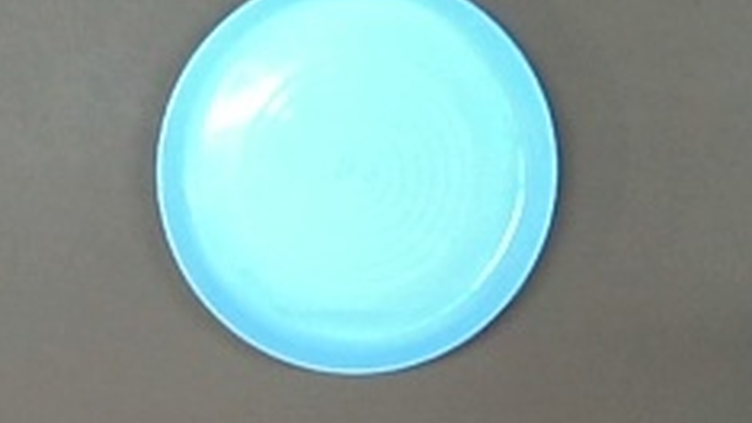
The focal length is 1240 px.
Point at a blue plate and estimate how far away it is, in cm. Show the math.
Pixel: (353, 142)
Edges: (158, 171), (555, 171)
Apparent span = 555 - 158 = 397 px
Physical span ≈ 18.4 cm
Depth = focal length × physical span / apparent span = 1240 × 18.4 / 397 = 57.5 cm
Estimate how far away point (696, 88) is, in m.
0.573
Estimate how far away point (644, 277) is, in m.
0.590
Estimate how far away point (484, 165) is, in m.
0.578
